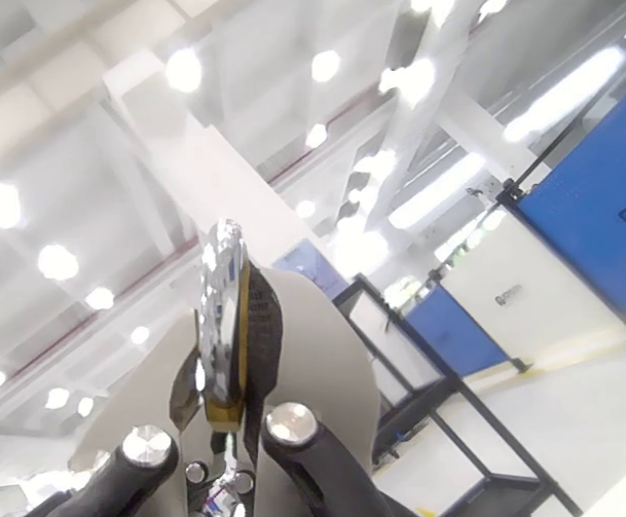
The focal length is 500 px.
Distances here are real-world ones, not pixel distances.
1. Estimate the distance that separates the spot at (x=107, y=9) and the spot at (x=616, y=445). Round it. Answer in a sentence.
That's roughly 4.3 m.
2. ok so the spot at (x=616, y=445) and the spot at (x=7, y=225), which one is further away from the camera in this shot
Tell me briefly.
The spot at (x=7, y=225).
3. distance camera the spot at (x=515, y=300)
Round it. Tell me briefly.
Close to 4.0 m.
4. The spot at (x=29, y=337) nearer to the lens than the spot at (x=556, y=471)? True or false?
false
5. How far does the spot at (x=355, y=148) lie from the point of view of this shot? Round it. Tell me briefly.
Estimated at 6.2 m.
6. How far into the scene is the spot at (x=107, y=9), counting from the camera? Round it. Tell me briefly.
Roughly 3.8 m from the viewpoint.
